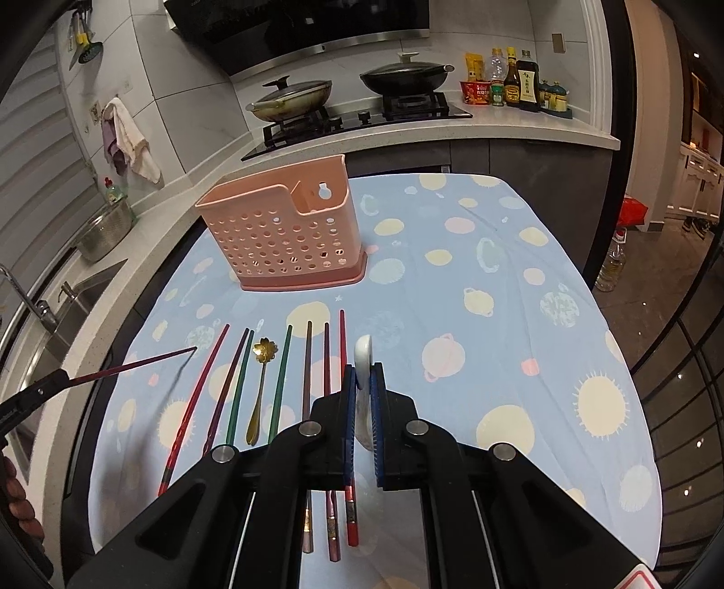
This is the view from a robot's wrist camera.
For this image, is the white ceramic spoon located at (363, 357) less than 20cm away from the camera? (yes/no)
yes
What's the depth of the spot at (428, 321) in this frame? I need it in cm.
approx. 29cm
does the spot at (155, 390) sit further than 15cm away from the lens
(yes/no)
yes
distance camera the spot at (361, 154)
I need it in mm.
approx. 700mm
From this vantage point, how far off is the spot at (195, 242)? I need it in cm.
approx. 56cm
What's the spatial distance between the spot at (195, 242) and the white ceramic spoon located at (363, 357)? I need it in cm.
approx. 62cm
